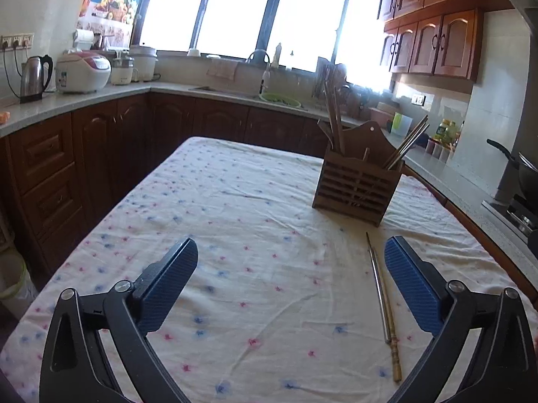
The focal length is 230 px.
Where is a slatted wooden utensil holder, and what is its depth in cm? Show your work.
Pixel: (352, 187)
Endpoints: (348, 215), (375, 122)
Size in the image = √((375 - 348)² + (215 - 122)²) = 97 px
Real size ≈ 19.0 cm
Distance = focal length × real size / size in the image = 230 × 19.0 / 97 = 45.1 cm
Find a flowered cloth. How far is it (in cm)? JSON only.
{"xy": [273, 324], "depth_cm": 19.4}
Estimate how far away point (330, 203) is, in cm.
43.5
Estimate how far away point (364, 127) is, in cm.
43.5
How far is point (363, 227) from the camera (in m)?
0.407
